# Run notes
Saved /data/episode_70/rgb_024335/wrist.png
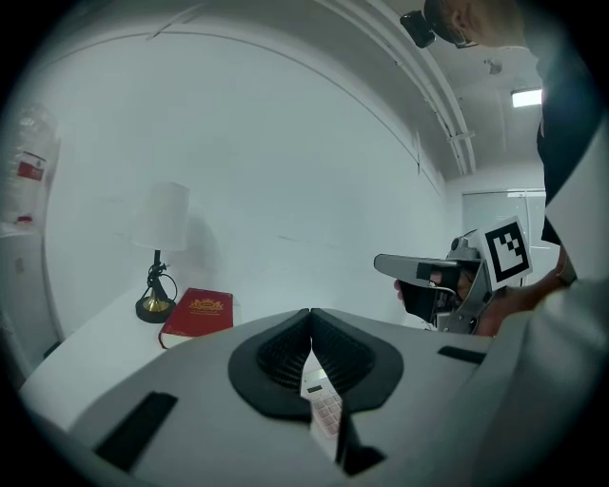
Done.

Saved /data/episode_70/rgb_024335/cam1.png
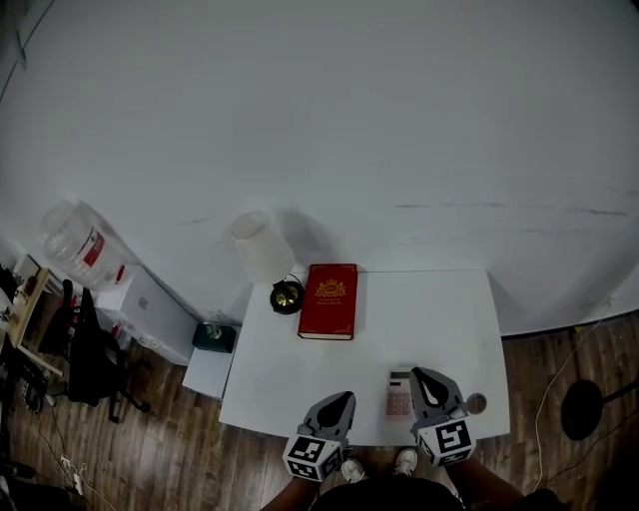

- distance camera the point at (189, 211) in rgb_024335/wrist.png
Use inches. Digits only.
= 16.8
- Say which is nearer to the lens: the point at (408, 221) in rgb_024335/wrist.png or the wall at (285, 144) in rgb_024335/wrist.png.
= wall at (285, 144) in rgb_024335/wrist.png
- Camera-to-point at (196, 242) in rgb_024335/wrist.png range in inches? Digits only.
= 17.5
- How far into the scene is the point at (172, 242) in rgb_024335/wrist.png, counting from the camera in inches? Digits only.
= 11.4
